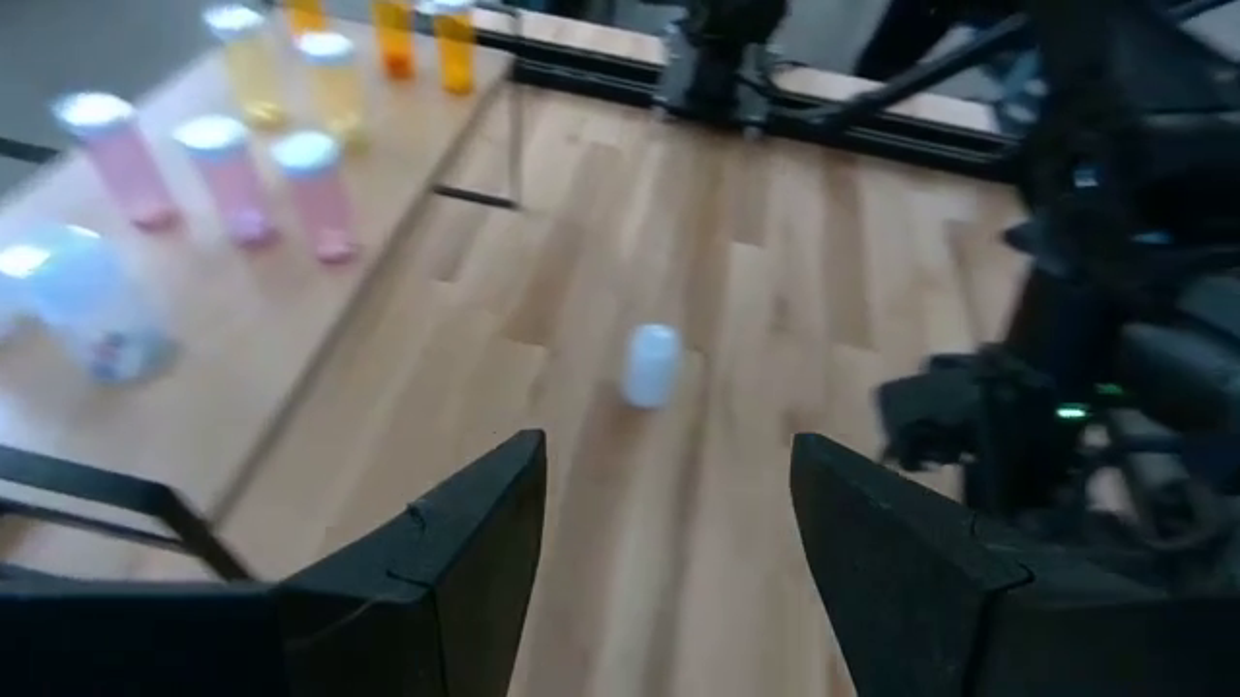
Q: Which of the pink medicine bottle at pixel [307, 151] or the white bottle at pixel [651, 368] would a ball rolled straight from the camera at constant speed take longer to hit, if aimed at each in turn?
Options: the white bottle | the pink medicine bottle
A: the white bottle
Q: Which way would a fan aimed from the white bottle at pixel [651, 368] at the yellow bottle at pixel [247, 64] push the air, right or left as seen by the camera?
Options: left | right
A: left
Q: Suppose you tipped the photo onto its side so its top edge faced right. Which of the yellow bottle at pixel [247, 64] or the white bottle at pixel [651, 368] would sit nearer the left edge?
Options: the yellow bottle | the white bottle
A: the white bottle
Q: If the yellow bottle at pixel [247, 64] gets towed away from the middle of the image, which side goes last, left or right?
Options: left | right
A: right
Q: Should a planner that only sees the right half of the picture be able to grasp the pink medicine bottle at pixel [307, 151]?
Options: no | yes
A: no
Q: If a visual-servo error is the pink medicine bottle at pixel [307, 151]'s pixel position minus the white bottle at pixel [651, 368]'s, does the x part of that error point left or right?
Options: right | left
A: left
